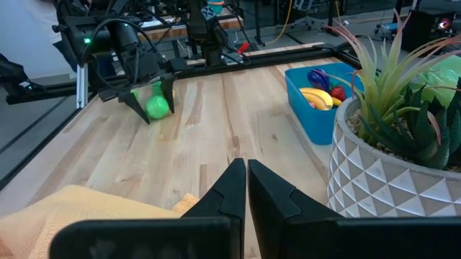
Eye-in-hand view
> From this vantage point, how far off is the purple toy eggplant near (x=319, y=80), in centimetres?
46 cm.
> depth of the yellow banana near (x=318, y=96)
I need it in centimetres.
44 cm.
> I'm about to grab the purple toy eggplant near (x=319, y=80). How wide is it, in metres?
0.04 m.
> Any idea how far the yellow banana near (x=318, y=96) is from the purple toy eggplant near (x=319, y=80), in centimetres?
4 cm.
